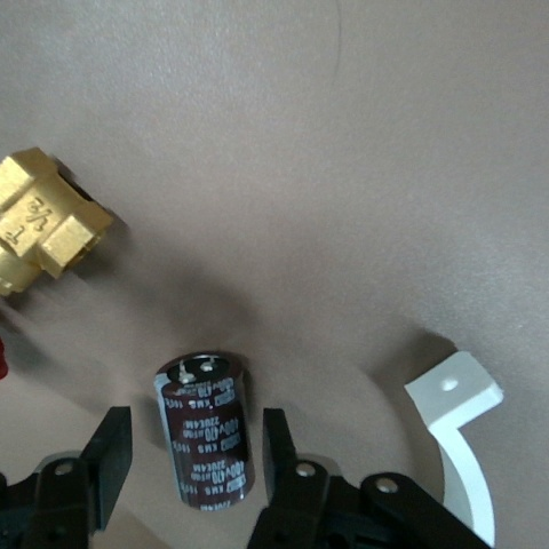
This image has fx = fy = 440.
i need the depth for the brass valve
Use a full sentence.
The image puts the brass valve at a depth of 0.131 meters.

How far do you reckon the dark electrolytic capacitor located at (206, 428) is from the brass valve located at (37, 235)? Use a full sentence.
A string stretched from the dark electrolytic capacitor to the brass valve would measure 0.079 meters.

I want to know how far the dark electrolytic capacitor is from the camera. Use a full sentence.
The range from the camera to the dark electrolytic capacitor is 0.140 meters.

